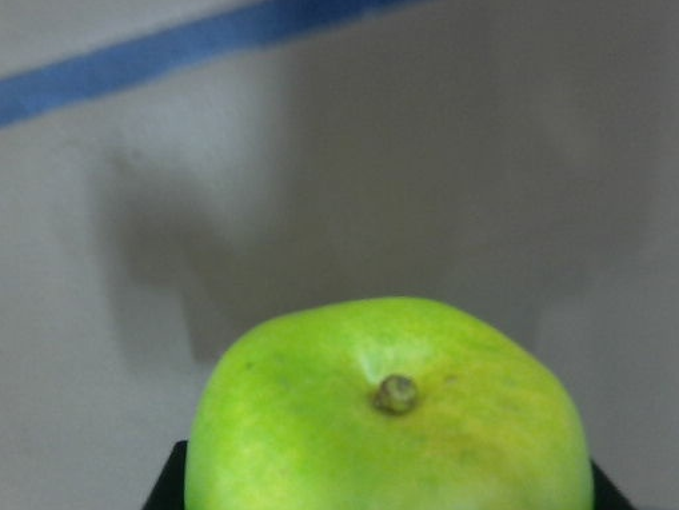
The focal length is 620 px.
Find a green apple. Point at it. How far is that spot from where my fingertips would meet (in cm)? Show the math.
Where the fingertips would meet: pixel (370, 458), depth ≈ 16.0 cm
Green apple: pixel (386, 426), depth ≈ 12.1 cm
Forward = object depth - fingertip depth = 12.1 - 16.0 = -3.9 cm
Right of the fingertips ≈ 0.0 cm
Down from the fingertips ≈ -2.0 cm
Total distance = √(forward² + right² + down²) = √((-3.9)² + 0.0² + (-2.0)²) = 4.4 cm
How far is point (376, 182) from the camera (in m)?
0.157
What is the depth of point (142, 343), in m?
0.167
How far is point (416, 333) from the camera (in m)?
0.144
